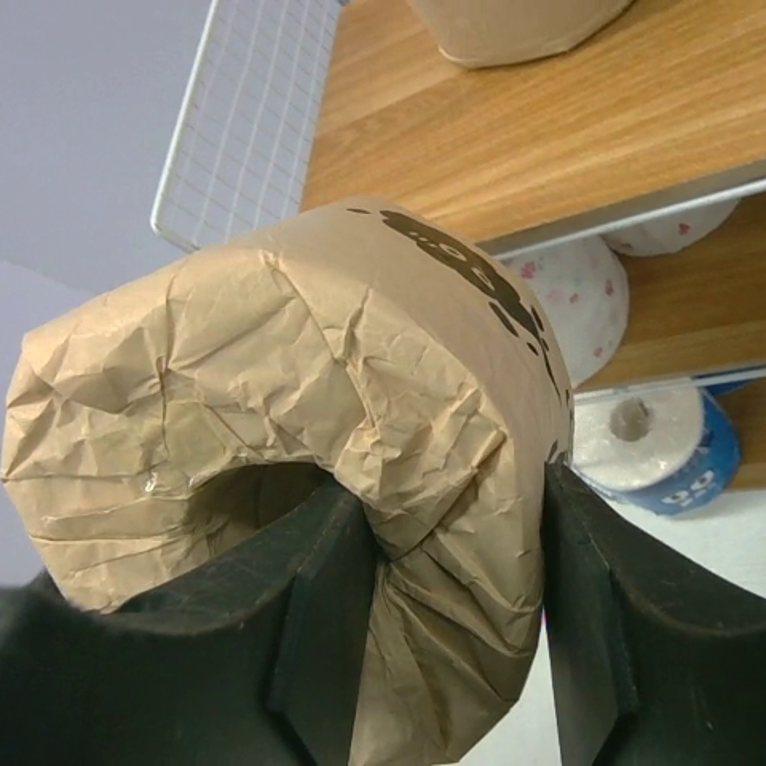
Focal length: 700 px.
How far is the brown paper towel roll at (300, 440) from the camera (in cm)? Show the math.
Real size ≈ 9.2 cm
Edge pixels: (74, 311), (539, 577)
Size in pixels = √((539 - 74)² + (577 - 311)²) = 536 px
Distance = focal length · real size / size in pixels = 700 · 9.2 / 536 = 12.0 cm
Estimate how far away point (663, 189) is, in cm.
22.6
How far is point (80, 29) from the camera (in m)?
0.57
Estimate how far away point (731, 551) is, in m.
0.57
